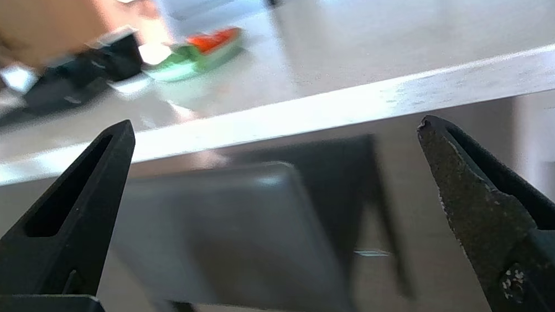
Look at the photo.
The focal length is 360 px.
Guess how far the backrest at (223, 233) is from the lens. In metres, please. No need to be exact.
0.5 m.
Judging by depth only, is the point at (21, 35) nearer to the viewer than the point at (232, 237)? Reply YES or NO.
NO.
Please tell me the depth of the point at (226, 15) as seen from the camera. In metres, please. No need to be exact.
2.2 m.
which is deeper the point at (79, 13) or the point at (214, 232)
The point at (79, 13).
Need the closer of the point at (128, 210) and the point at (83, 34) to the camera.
The point at (128, 210).
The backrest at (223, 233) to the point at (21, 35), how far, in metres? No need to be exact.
2.9 m.
